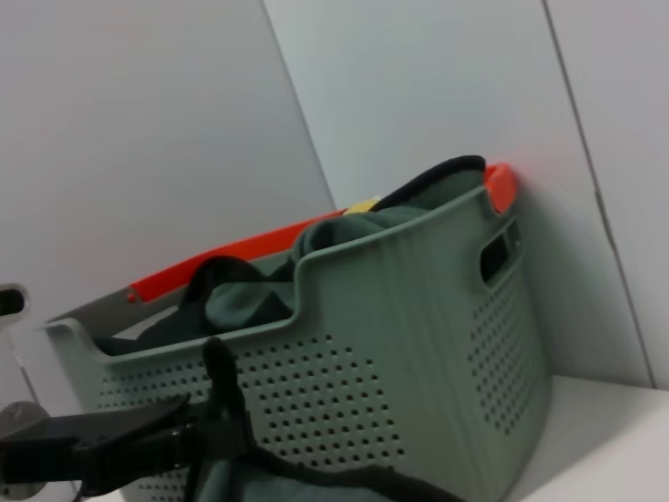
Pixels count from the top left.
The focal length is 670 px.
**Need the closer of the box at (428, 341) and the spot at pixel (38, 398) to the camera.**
The box at (428, 341).

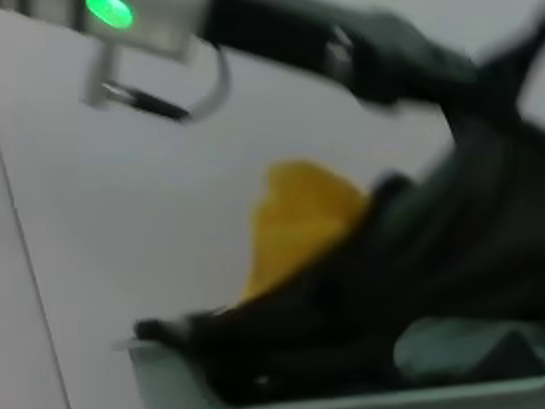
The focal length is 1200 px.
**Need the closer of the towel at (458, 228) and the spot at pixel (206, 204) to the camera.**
The towel at (458, 228).

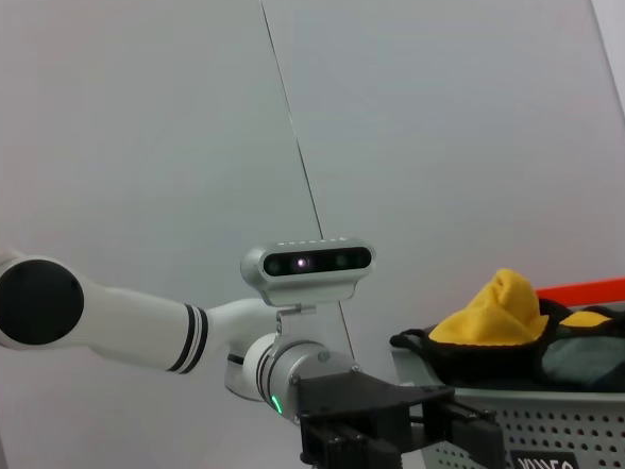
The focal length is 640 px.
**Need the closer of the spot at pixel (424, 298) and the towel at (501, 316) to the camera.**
The towel at (501, 316).

